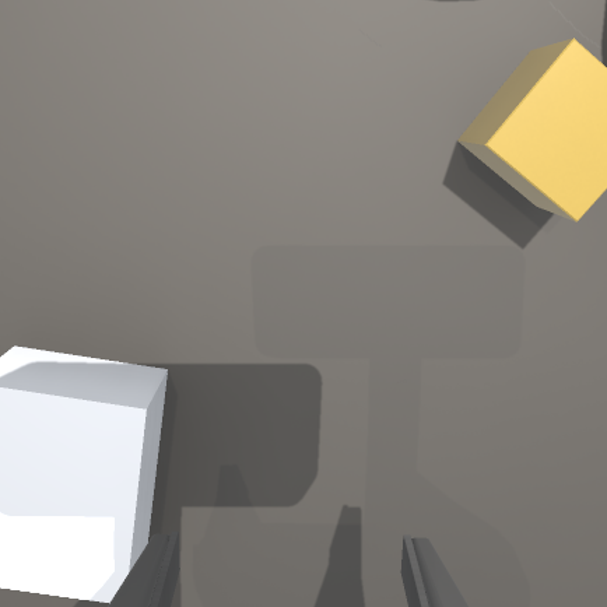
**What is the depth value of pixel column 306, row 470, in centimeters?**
20.6 cm.

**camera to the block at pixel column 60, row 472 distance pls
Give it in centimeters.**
17.5 cm.

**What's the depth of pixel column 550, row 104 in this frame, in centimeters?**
14.8 cm.

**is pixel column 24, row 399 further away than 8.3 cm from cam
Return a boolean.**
True

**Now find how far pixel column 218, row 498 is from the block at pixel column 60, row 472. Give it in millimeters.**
53 mm.

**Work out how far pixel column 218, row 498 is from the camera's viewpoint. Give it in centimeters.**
20.9 cm.

